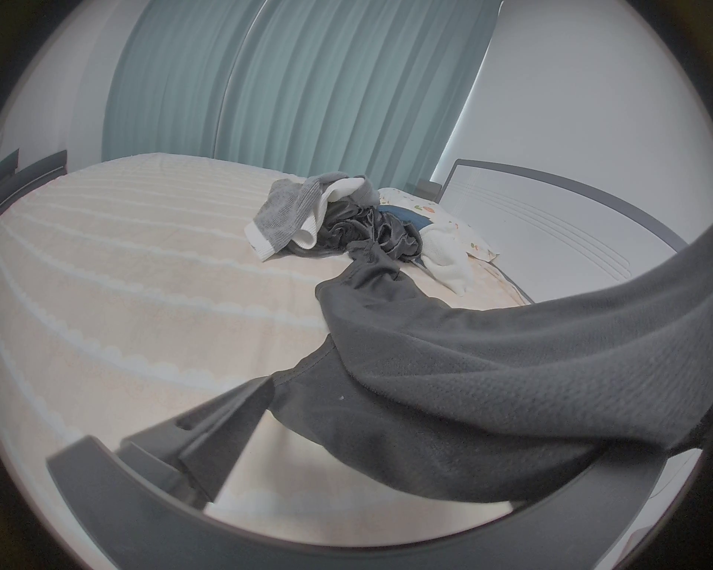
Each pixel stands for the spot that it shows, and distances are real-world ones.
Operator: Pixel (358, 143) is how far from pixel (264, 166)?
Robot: 0.723 m
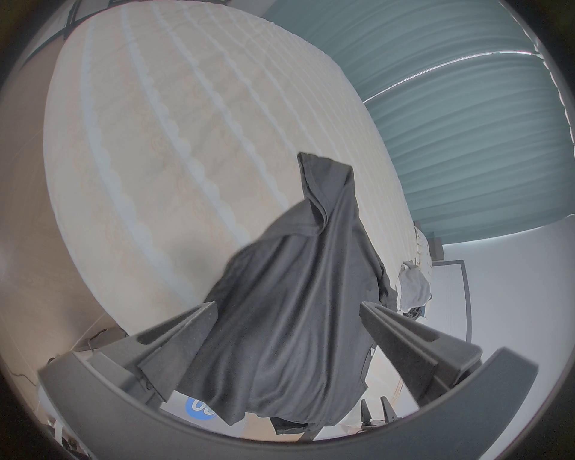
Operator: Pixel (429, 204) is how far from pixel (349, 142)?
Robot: 1.511 m
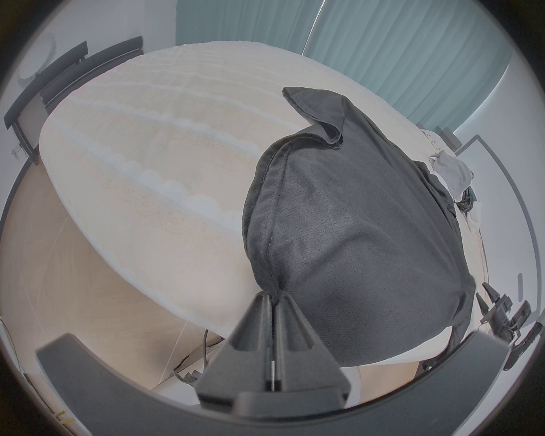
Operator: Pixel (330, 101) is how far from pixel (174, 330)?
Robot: 0.665 m
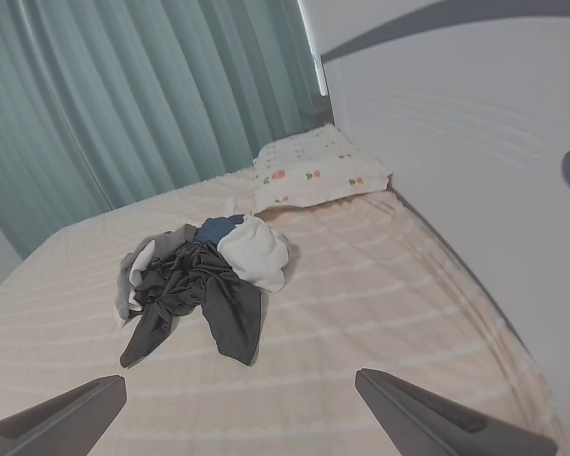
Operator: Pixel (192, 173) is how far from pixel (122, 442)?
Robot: 1.638 m
